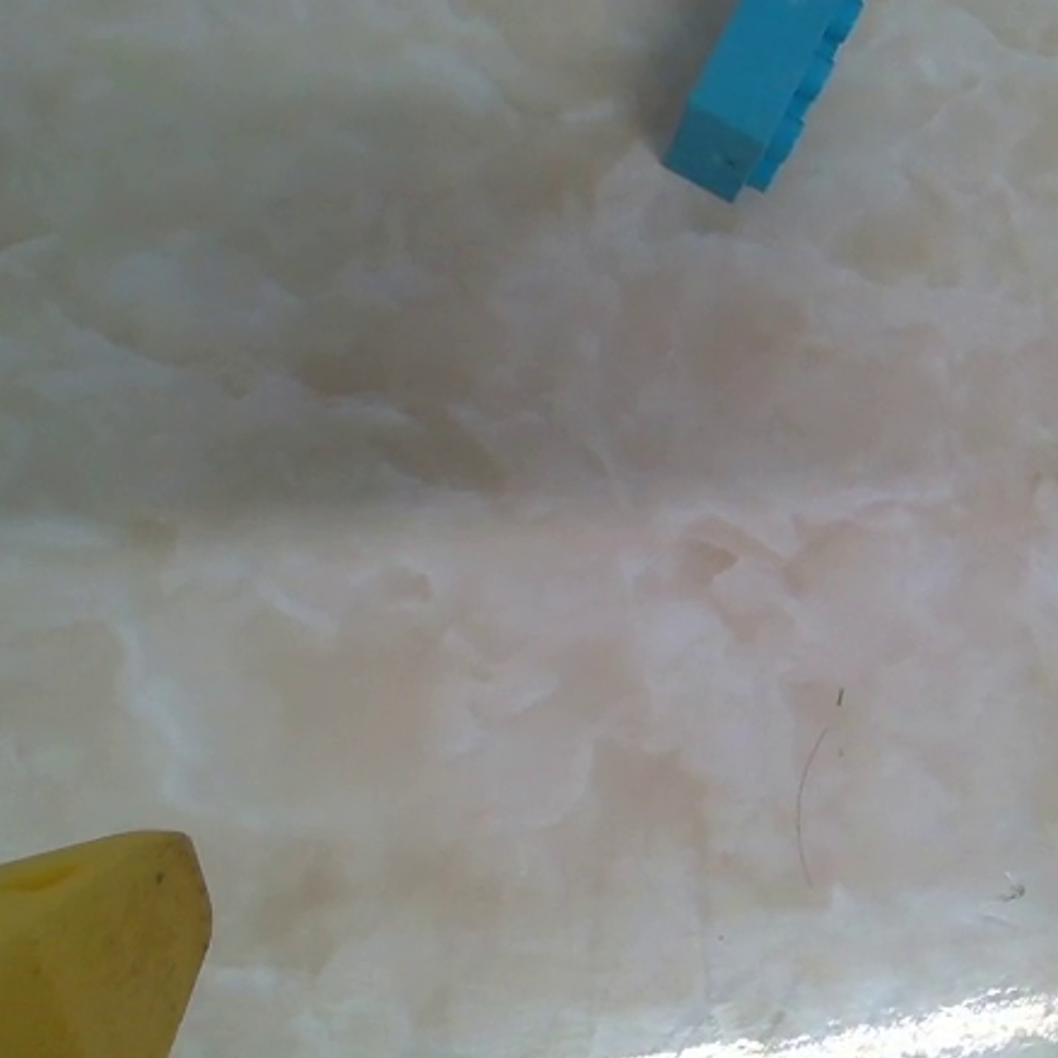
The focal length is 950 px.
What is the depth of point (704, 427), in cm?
22.2
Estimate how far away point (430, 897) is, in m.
0.206
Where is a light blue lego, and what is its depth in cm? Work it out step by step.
Location: (760, 87)
Edges: (721, 35), (821, 87)
Span in the image = sqrt((821 - 721)^2 + (87 - 35)^2) = 113 px
Physical span ≈ 2.5 cm
Depth = focal length * physical span / span in the image = 950 * 2.5 / 113 = 21.0 cm
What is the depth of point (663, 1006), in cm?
21.3
